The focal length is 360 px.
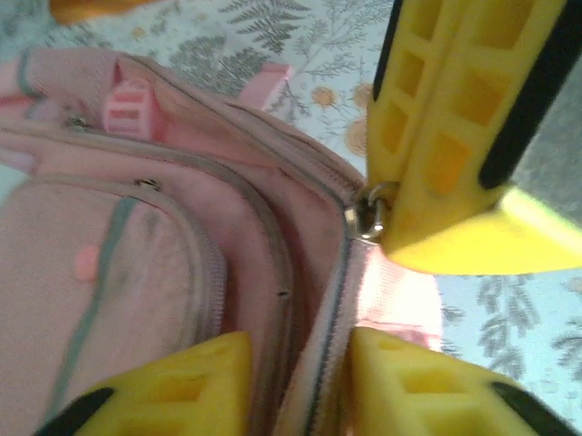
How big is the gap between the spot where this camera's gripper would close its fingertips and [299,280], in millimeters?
30

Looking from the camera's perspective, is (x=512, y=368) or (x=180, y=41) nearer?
(x=512, y=368)

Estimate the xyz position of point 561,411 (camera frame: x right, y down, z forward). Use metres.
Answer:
(0.155, 0.112, 0.204)

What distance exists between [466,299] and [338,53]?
0.23 metres

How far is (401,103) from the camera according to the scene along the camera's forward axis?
0.245 feet

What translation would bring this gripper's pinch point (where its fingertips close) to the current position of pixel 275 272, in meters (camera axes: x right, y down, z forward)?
(-0.008, -0.016, 0.027)

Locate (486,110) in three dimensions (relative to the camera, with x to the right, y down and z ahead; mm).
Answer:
(29, -16, 53)

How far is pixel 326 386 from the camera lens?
7.5 centimetres

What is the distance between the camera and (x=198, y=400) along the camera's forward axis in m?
0.06

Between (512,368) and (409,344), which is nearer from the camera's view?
(409,344)

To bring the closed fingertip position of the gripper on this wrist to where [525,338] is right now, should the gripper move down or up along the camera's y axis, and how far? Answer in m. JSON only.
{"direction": "down", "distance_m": 0.041}

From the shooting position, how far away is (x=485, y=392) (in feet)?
0.20

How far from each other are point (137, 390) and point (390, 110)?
0.08m

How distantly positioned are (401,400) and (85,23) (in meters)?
0.45

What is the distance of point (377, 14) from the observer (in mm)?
334

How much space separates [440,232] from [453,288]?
0.20 m

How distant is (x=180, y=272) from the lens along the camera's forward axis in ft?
0.38

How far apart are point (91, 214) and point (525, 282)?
10.11 inches

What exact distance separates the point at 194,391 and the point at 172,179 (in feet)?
0.35

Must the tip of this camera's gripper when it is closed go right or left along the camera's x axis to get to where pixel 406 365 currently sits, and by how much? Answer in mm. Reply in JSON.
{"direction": "right", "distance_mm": 21}

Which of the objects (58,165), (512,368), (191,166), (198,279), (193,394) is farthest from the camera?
(512,368)

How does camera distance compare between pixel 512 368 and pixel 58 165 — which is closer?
pixel 58 165

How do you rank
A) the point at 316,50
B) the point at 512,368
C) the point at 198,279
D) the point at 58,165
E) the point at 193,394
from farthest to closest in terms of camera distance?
the point at 316,50 > the point at 512,368 > the point at 58,165 > the point at 198,279 > the point at 193,394

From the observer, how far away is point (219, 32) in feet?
1.12

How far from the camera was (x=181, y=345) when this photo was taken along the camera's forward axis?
106 millimetres

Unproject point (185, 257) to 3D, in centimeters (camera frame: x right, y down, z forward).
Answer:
(-3.6, 1.3, 11.8)

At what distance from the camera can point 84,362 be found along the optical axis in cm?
12.5
